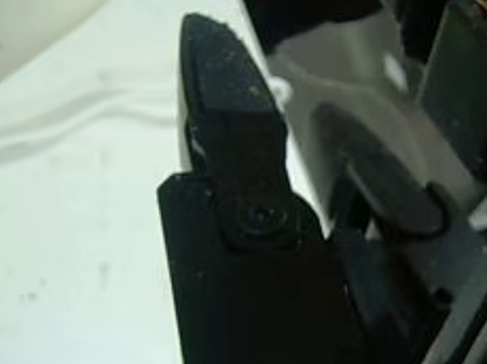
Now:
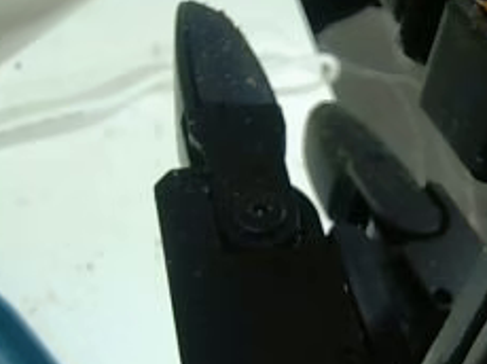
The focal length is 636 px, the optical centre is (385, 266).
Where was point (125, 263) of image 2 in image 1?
[70, 291]
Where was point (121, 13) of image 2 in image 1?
[68, 41]
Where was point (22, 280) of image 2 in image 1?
out of view
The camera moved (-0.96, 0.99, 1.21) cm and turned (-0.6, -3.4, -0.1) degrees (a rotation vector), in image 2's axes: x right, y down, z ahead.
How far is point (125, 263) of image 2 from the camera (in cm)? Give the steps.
Same point in image 1: (70, 291)
Lens distortion: small
Without the rotation = (70, 291) rotated by (0.6, 3.4, 0.1) degrees = (116, 283)
Parallax in y = 283 - 263 = 20 px
Pixels from centre = 283 - 266 = 17 px
Depth = (focal length * move down - pixels from centre * move ahead) / parallax = (636 * 0.99 - 17 * 1.21) / 20 = (629.64 - 20.57) / 20 = 609.07 / 20 = 30.5 cm
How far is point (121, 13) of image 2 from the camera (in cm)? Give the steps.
Same point in image 1: (68, 41)
Lens distortion: small
Without the rotation = (68, 41) rotated by (0.6, 3.4, 0.1) degrees = (113, 39)
Parallax in y = 39 - 13 = 26 px
Pixels from centre = 39 - 266 = -227 px
Depth = (focal length * move down - pixels from centre * move ahead) / parallax = (636 * 0.99 - (-227) * 1.21) / 26 = (629.64 - (-274.67)) / 26 = 904.31 / 26 = 34.8 cm
